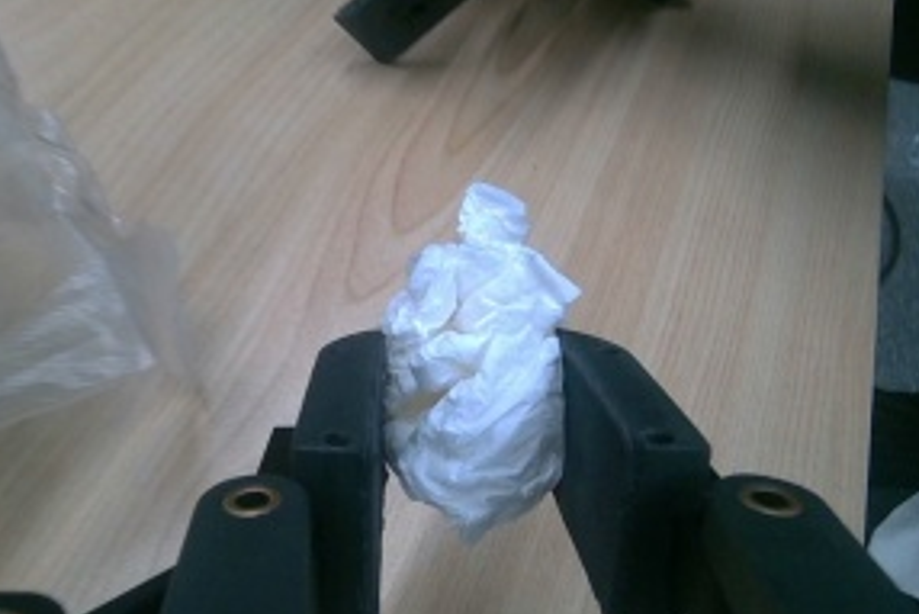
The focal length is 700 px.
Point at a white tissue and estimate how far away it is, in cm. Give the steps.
Position in the image: (477, 310)
Edge pixels: (391, 353), (557, 369)
Size in pixels = √((557 − 391)² + (369 − 353)²) = 167 px
True size ≈ 2.3 cm
Depth = focal length × true size / size in pixels = 700 × 2.3 / 167 = 9.6 cm
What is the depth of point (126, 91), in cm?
22.8
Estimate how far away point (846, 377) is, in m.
0.187
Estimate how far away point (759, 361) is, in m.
0.187
